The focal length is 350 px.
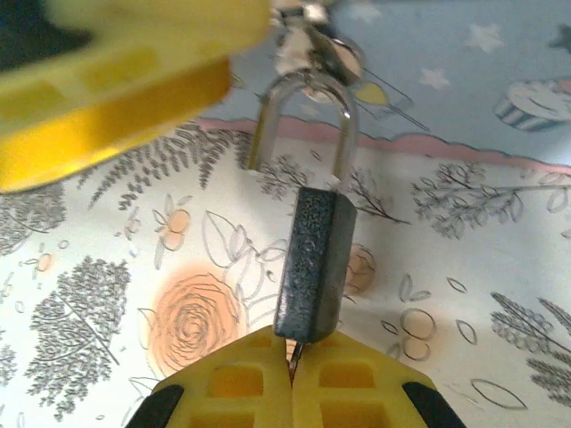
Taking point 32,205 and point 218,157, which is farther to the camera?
point 32,205

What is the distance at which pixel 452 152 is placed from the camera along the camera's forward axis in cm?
10.6

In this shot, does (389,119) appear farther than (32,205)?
No

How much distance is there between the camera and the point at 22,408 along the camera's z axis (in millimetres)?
140

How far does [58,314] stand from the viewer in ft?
0.499

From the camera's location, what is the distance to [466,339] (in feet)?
0.293

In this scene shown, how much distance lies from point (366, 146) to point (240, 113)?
0.050 m

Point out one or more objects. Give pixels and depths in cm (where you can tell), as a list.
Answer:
- key [292,353]
- silver shackle [303,94]
- padlock [317,267]: 7.1 cm

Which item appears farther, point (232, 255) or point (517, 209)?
point (232, 255)

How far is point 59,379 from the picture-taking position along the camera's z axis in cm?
13.8

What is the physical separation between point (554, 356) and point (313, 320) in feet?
0.195

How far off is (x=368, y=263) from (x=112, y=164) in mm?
138

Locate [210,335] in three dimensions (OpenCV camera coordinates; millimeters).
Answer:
(-27, 42, 119)

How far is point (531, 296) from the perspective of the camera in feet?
0.285

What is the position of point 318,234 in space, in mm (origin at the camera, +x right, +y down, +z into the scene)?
(6, 4, 72)

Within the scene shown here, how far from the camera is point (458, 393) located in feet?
0.281

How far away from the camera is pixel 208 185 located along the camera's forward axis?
14.4cm

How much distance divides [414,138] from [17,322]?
189 millimetres
